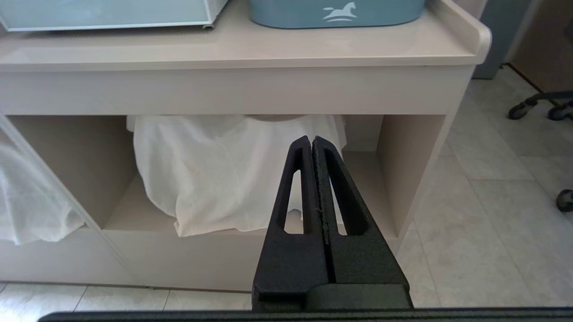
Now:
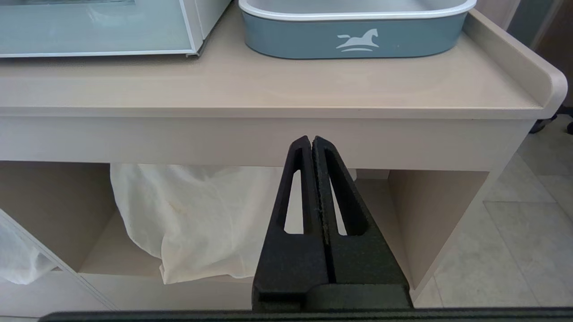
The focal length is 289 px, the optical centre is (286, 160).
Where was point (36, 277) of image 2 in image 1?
[66, 234]
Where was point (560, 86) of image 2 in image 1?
[485, 37]
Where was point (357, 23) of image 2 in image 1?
out of view
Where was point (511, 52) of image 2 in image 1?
[457, 18]
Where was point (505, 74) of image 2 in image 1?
[453, 35]
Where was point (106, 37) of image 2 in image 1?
[140, 12]
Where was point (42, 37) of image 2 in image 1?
[89, 12]
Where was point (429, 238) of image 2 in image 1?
[408, 188]
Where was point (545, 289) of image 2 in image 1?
[522, 253]
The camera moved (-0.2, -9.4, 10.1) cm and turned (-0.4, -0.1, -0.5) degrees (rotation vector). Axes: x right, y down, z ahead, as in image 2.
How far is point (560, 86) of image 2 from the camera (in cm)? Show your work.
Same point in image 1: (485, 37)
Lens distortion: too large to triangulate
Depth ~ 29.0 cm
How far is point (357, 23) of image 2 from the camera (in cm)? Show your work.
Same point in image 1: out of view, so can't triangulate
Depth ~ 36.8 cm
